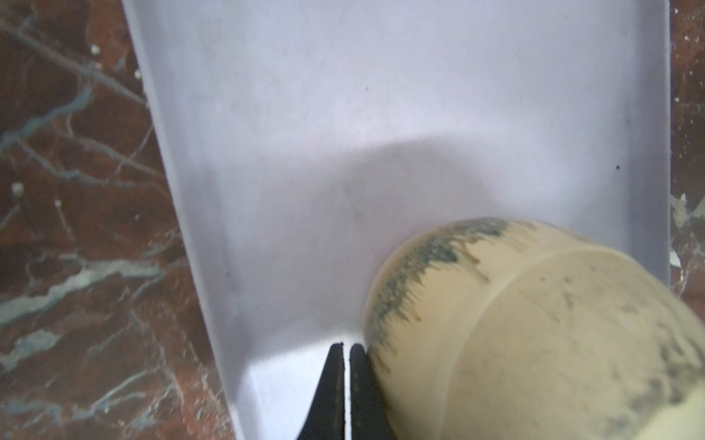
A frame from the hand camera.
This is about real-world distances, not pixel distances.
Straight-line distance, the point at (295, 264) to the point at (482, 176): 108 mm.
From the lens, the point at (279, 88) is about 109 mm away.
Seen from the camera, the point at (108, 154) lies at a depth of 101 mm.
The point at (482, 176) appears at a camera distance of 135 mm.
The point at (286, 281) sits 118 mm from the camera.
The Euclidean distance from the point at (315, 97) to the point at (108, 154) measures 87 mm.
The vector from the point at (279, 88) to the point at (269, 26) has a length of 24 mm.
